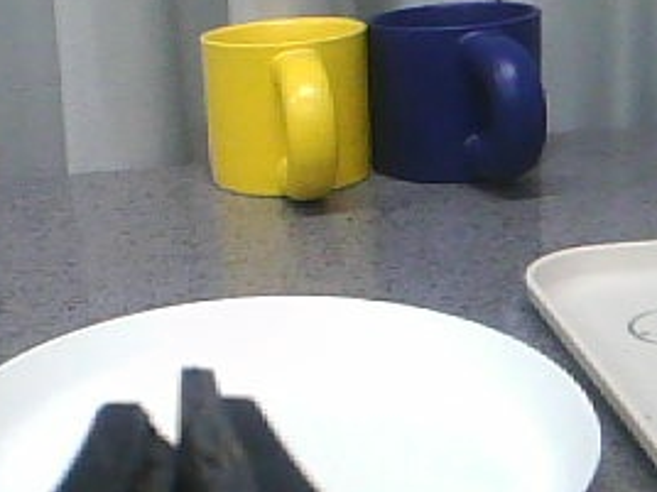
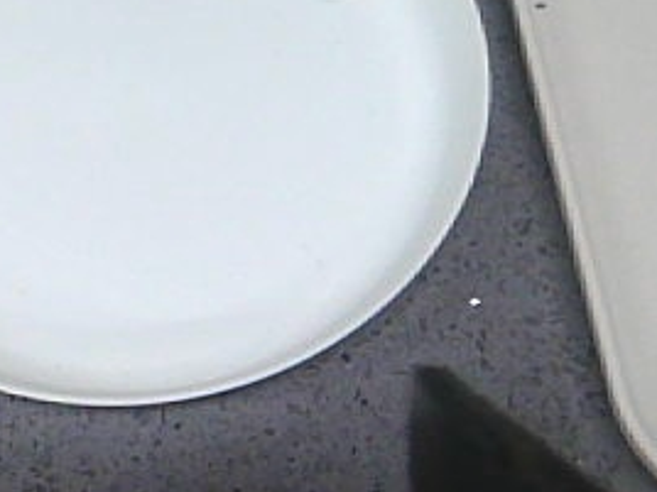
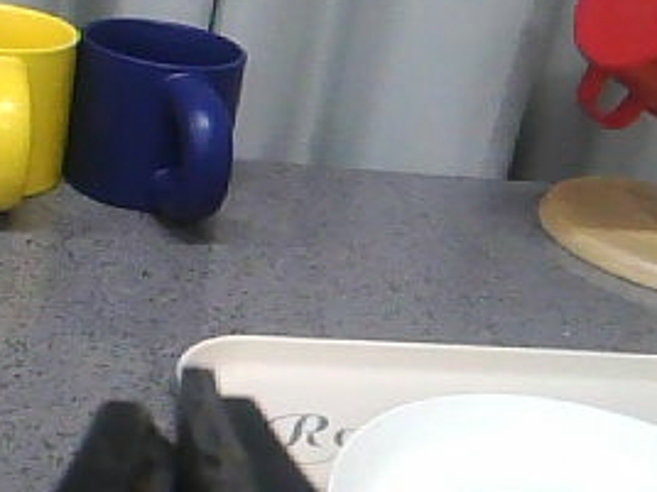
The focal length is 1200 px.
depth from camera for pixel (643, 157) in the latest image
80.0 centimetres
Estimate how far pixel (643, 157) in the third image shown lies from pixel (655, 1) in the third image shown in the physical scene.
21.7 centimetres
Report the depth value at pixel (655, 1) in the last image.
59.7 centimetres
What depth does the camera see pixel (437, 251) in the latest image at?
64.7 centimetres
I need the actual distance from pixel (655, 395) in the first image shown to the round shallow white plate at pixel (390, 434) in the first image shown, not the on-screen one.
8.3 centimetres
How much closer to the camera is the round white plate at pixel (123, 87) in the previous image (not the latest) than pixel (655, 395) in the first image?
6.4 centimetres
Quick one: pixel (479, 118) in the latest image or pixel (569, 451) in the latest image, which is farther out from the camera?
pixel (479, 118) in the latest image
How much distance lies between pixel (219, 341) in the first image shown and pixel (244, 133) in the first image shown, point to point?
22.0 centimetres
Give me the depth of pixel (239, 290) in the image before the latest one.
29.7 centimetres
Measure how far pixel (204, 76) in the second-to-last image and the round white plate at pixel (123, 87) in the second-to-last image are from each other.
2.2 centimetres
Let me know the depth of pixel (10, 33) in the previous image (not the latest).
32.8 centimetres
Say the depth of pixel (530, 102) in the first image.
58.2 centimetres
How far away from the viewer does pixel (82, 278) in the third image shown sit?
53.7 centimetres
